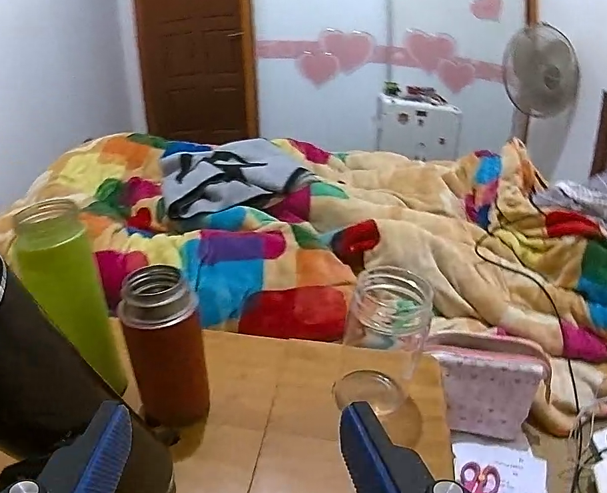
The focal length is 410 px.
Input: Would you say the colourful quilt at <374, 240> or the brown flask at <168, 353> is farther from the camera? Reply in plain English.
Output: Of the colourful quilt at <374, 240> and the brown flask at <168, 353>, the more remote from the camera is the colourful quilt.
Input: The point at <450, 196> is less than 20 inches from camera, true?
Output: no
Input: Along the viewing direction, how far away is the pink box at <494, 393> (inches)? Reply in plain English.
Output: Seen from the camera, the pink box at <494, 393> lies at a depth of 19.1 inches.
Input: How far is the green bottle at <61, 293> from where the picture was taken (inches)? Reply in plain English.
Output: The picture puts the green bottle at <61, 293> at a depth of 10.4 inches.
